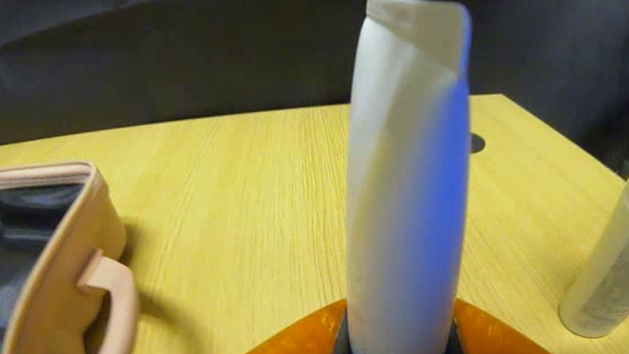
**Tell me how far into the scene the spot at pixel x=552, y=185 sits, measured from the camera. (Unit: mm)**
Looks like 264 millimeters.

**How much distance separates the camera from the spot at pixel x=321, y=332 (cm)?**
I'd say 11.7 centimeters.

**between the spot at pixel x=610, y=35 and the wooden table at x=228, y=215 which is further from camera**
The spot at pixel x=610, y=35, I'd say.

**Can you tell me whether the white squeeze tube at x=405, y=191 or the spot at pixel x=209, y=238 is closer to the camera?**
That would be the white squeeze tube at x=405, y=191.

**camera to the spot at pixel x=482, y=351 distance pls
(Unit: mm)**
Close to 90 millimeters.

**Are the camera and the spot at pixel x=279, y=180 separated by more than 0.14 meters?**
Yes

